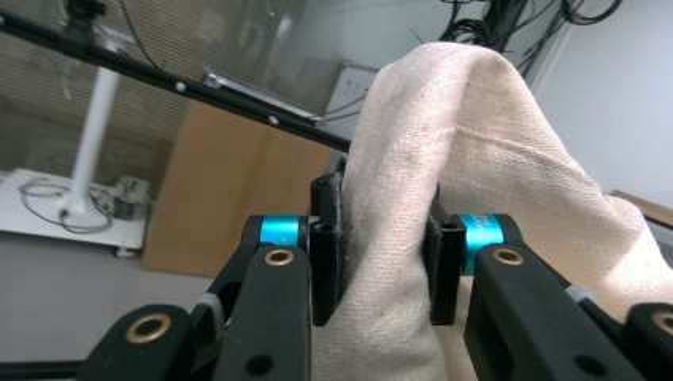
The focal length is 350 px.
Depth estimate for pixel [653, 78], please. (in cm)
about 250.5 cm
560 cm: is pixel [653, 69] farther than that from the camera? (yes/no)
no
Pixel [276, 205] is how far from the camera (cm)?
about 188.0 cm
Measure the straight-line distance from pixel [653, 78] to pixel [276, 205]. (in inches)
about 112.3 in
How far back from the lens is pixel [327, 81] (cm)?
about 255.4 cm
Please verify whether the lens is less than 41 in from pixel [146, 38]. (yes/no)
no
